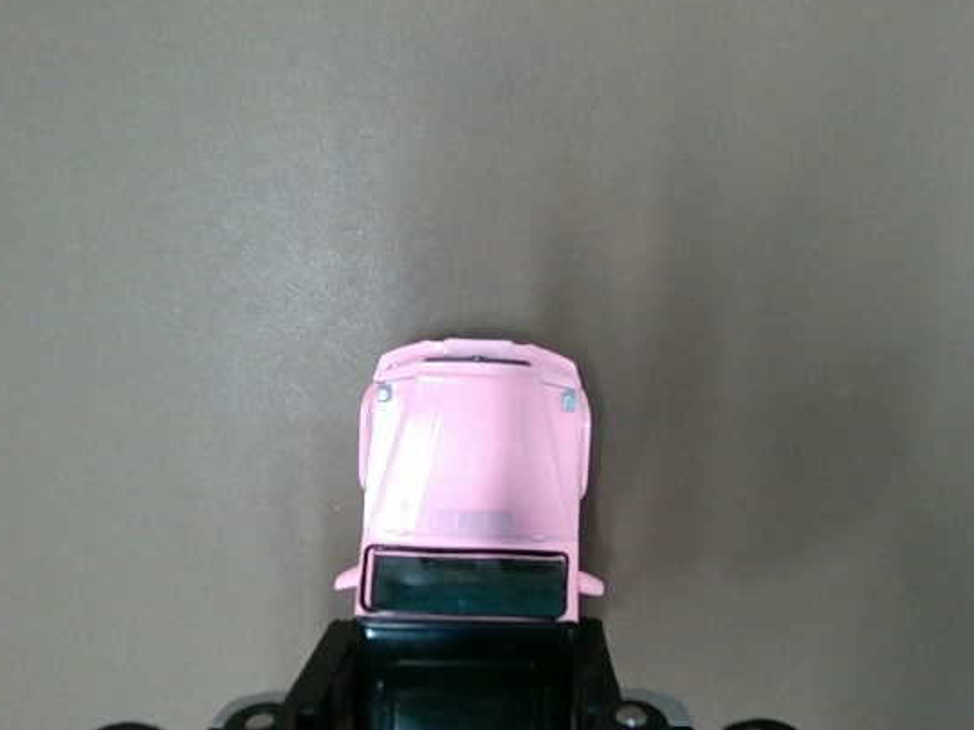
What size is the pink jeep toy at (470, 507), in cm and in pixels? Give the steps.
Physical size ~ 5.8 cm
Edges: (469, 617), (474, 341)
Size in pixels = sqrt((474 - 469)**2 + (617 - 341)**2) = 276 px
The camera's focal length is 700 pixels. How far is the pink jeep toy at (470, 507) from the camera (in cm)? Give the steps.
Depth = focal length * physical size / size in pixels = 700 * 5.8 / 276 = 14.7 cm
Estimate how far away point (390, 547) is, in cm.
14.0
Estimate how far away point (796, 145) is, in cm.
16.8
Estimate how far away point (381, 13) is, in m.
0.163
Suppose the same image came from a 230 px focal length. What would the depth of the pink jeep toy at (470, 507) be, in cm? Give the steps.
Depth = focal length * physical size / size in pixels = 230 * 5.8 / 276 = 4.8 cm
